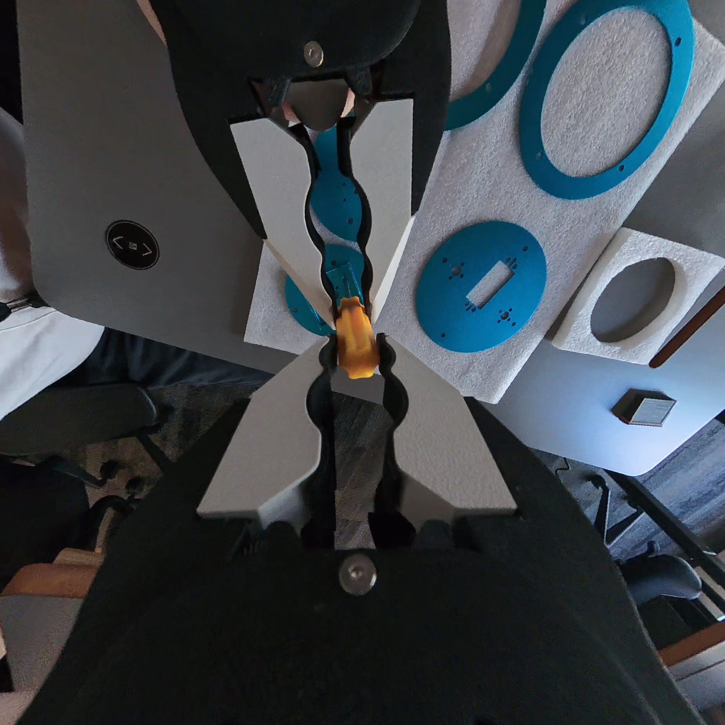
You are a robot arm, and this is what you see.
> Please give distance of the screwdriver at column 355, row 363 from the spot at column 108, row 51. I need it in mm. A rough figure will do.
236 millimetres.
> how far between the spot at column 539, row 318 and the spot at column 531, row 256
I need it in mm. A rough figure will do.
64 millimetres.
> Can you tell if the spot at column 531, row 256 is closer to the camera than the screwdriver at column 355, row 363? (yes/no)
No.
> Report the depth value at the spot at column 505, row 631. I need it in mm. A rough figure will do.
44 millimetres.
